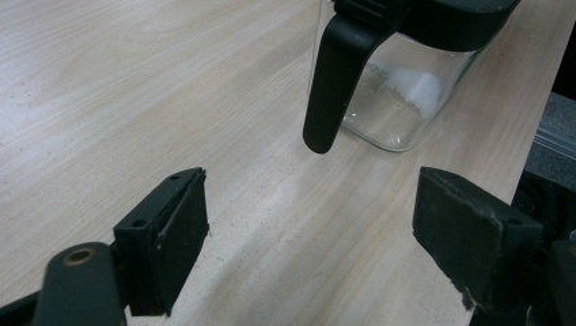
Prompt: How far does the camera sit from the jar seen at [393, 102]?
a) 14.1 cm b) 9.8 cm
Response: a

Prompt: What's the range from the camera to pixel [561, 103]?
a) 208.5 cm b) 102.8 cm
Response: b

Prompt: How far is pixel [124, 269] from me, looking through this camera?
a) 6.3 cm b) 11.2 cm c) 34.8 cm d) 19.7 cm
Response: a

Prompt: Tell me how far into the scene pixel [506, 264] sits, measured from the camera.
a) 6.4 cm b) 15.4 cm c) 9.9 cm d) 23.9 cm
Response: a

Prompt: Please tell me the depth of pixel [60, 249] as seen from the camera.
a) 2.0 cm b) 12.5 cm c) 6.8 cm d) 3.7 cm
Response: b

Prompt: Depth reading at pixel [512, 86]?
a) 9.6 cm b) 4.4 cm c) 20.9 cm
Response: c

